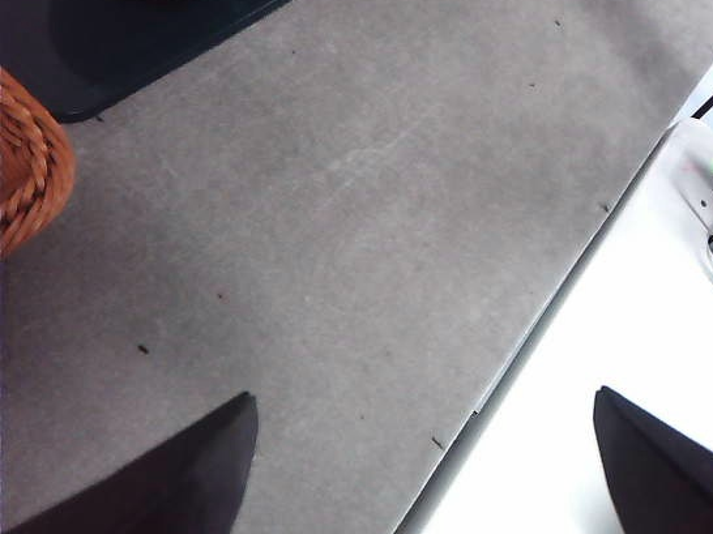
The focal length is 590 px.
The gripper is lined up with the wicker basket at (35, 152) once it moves 15 cm to the left and 3 cm up.
